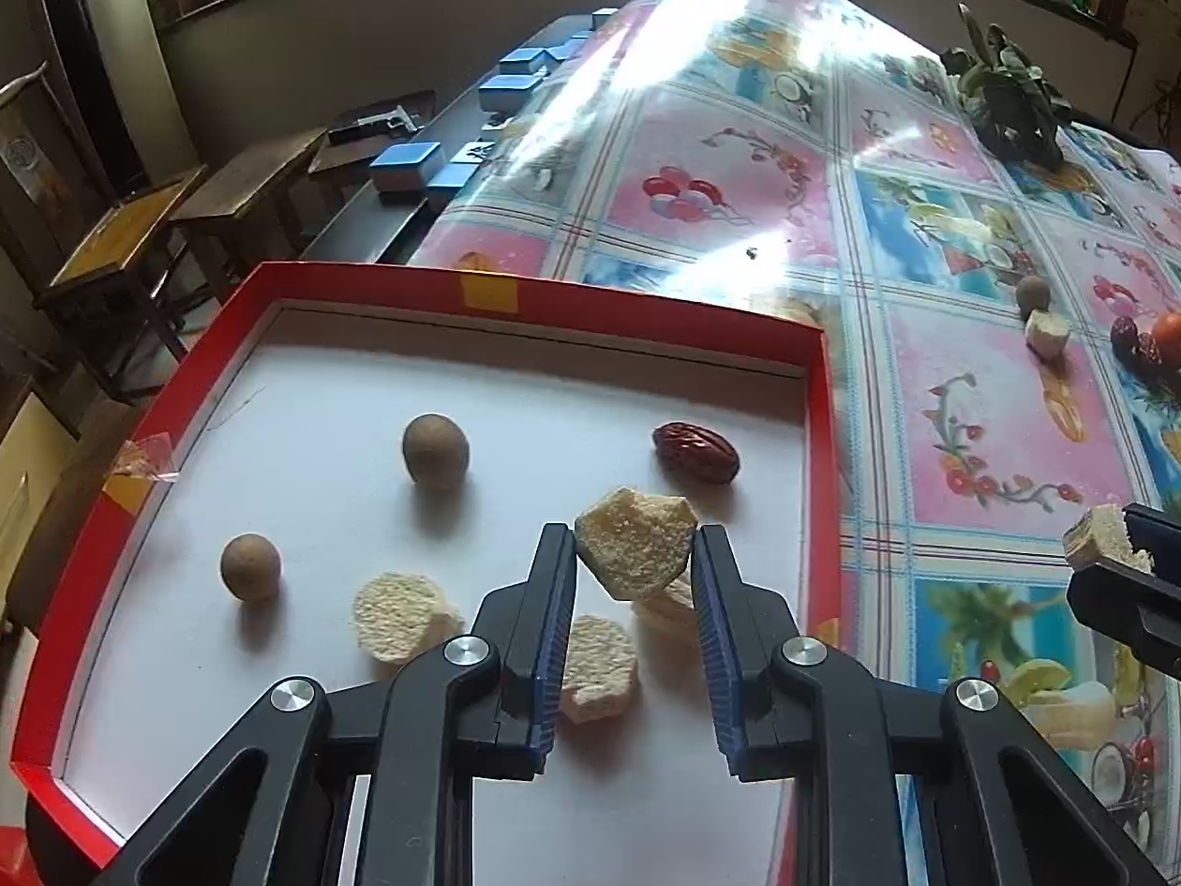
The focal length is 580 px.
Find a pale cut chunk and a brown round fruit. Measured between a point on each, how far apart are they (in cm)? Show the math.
Pale cut chunk: pixel (629, 537), depth ≈ 11.7 cm
Brown round fruit: pixel (437, 452), depth ≈ 18.2 cm
Difference in the image plane ≈ 6.4 cm
Depth difference = 18.2 − 11.7 = 6.5 cm
Distance = √(difference in the image plane² + depth difference²) = √(6.4² + 6.5²) = 9.1 cm
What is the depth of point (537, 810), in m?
0.131
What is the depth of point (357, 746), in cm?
6.2
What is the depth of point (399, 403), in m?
0.219
